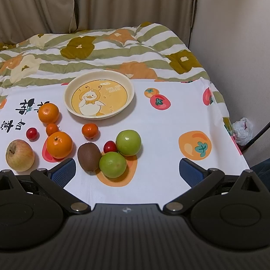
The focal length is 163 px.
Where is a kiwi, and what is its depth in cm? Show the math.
Pixel: (88, 156)
Opposite edges: (84, 143), (95, 172)
Span in the image = sqrt((95 - 84)**2 + (172 - 143)**2) = 31 px
Physical span ~ 6.5 cm
Depth = focal length * physical span / span in the image = 163 * 6.5 / 31 = 34.2 cm
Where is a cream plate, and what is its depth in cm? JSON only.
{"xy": [100, 74], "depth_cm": 50.3}
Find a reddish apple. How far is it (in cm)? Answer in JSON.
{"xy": [20, 155], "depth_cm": 28.5}
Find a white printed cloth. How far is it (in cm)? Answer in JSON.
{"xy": [163, 126], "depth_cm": 40.6}
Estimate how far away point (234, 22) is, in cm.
68.1
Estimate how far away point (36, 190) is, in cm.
7.8
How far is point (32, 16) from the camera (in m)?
1.038
